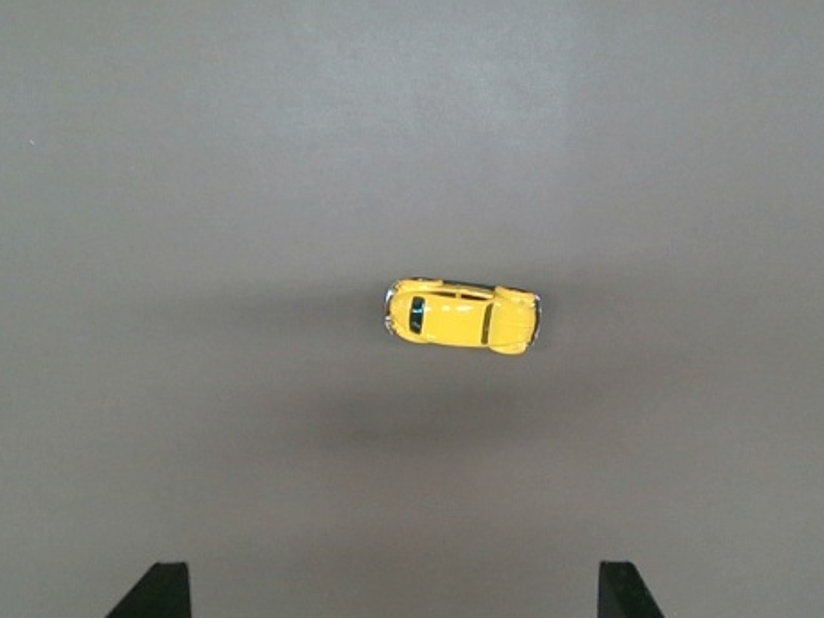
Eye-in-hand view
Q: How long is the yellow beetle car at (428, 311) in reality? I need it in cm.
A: approx. 11.3 centimeters
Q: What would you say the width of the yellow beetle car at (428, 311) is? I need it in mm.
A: approx. 47 millimeters
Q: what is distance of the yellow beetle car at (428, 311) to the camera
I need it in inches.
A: approx. 19.2 inches
